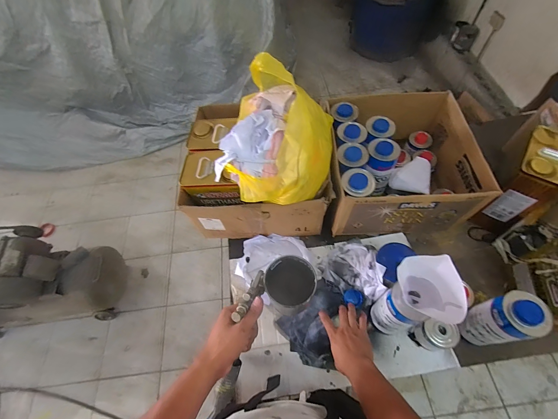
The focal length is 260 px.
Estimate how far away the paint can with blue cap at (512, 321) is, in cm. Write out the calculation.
Edge pixels: (459, 327), (552, 314)
Physical size ~ 20.4 cm
Size in the image = sqrt((552 - 459)**2 + (327 - 314)**2) = 94 px
Depth = focal length * physical size / size in the image = 260 * 20.4 / 94 = 56.4 cm
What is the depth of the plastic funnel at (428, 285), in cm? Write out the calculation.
Edge pixels: (400, 288), (464, 288)
Physical size ~ 11.9 cm
Size in the image = 464 - 400 = 64 px
Depth = focal length * physical size / size in the image = 260 * 11.9 / 64 = 48.3 cm
